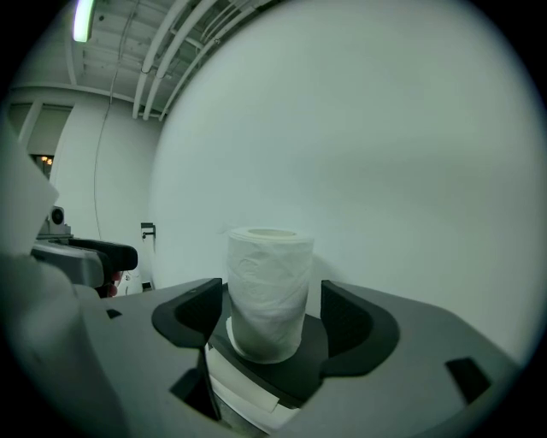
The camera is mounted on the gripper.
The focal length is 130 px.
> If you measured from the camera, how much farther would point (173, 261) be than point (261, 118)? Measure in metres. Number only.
0.241
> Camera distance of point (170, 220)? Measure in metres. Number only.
0.468
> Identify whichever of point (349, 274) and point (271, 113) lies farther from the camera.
point (271, 113)
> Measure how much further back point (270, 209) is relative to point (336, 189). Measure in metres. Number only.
0.047
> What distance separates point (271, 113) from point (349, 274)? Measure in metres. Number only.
0.259
